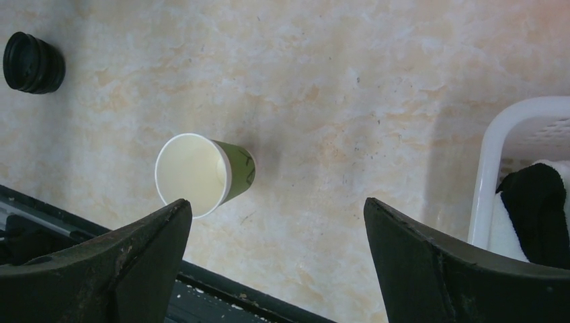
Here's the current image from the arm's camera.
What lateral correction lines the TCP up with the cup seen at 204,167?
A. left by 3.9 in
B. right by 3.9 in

A. left by 3.9 in

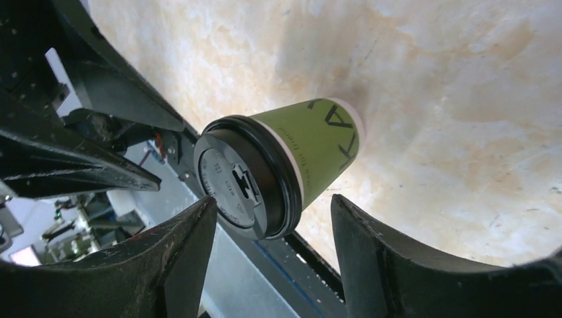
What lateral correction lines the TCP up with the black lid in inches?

left by 0.6 in

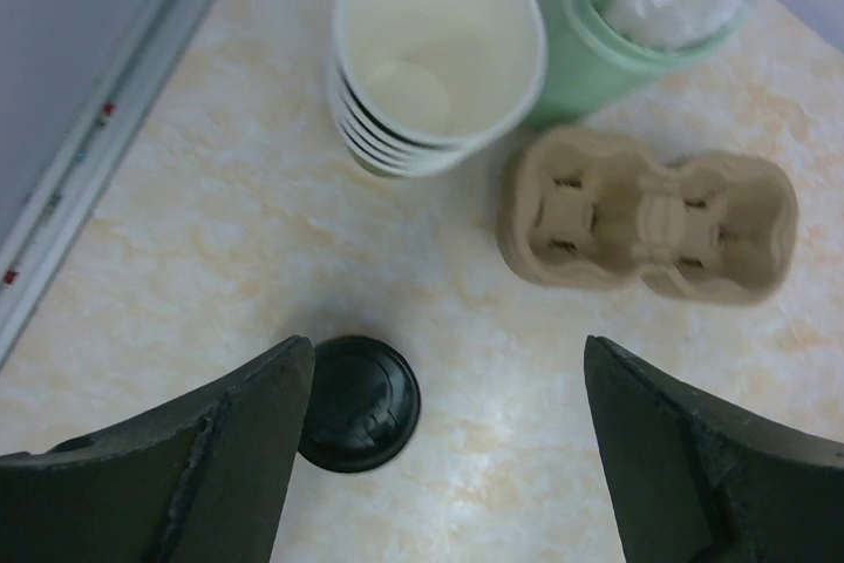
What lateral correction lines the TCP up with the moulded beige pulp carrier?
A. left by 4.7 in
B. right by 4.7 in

B. right by 4.7 in

